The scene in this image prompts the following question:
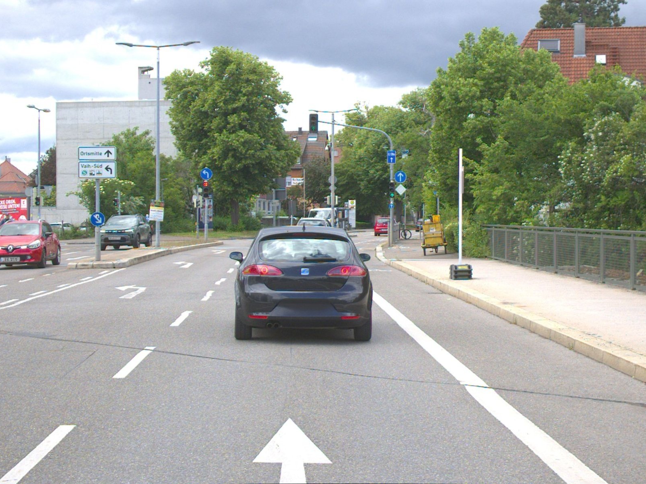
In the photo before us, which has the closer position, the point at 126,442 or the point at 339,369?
the point at 126,442

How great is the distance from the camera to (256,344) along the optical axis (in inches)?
654

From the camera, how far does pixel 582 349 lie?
16.5m

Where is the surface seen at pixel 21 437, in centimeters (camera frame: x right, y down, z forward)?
(-208, 134, 957)

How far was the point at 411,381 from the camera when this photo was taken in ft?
43.7

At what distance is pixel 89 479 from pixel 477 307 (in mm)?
16379

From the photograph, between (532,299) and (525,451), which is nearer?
(525,451)

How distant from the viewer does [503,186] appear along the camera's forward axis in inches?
1744

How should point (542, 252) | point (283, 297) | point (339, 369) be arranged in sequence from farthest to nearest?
1. point (542, 252)
2. point (283, 297)
3. point (339, 369)

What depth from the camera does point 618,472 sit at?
8568 mm

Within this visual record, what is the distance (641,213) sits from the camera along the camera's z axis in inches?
1656

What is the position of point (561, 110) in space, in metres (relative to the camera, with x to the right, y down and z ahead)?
(7.36, -4.03, 42.67)

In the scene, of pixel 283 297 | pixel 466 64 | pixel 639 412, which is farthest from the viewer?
pixel 466 64

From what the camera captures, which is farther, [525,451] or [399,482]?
[525,451]

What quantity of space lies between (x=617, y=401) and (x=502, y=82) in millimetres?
37300

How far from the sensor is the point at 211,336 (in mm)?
17603

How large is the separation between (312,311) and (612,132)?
25953 millimetres

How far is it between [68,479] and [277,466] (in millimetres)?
1295

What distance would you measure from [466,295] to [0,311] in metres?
10.2

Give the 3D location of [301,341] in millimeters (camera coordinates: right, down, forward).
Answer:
(-267, 1224, 17122)

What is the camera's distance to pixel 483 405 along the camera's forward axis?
1165cm

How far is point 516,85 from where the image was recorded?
48.9 metres

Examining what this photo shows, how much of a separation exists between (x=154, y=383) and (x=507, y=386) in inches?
129
